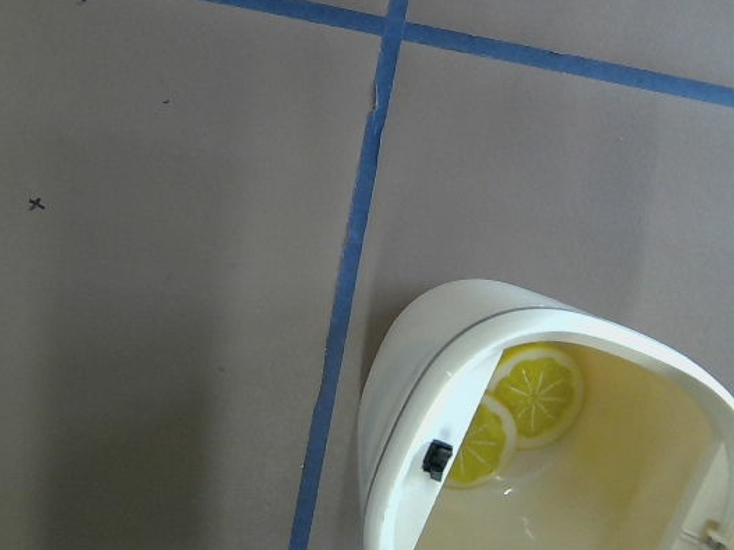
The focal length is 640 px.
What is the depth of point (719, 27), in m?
0.359
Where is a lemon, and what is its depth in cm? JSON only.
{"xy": [538, 382], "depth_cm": 36.0}
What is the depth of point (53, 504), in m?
0.351
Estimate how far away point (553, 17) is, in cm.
35.1
